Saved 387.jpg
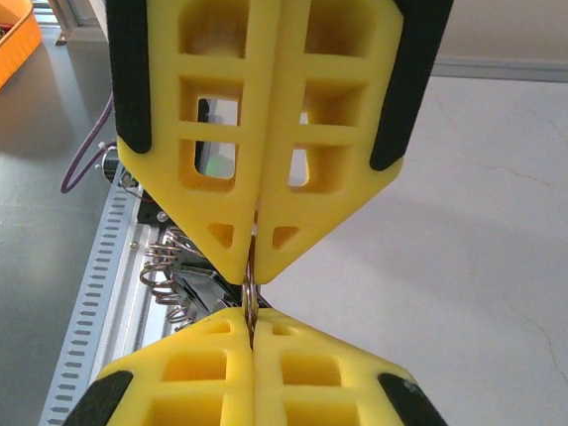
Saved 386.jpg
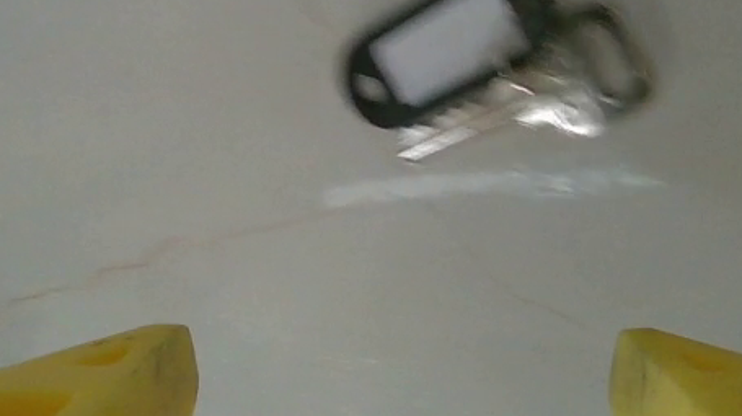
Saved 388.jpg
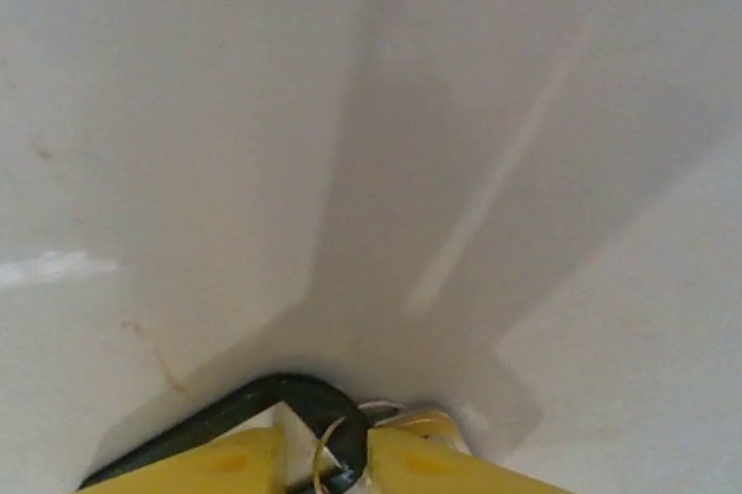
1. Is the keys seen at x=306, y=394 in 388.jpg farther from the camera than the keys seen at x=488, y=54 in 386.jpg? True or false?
false
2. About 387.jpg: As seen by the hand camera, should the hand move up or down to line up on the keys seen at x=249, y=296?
up
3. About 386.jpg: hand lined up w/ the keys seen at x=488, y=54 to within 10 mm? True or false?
false
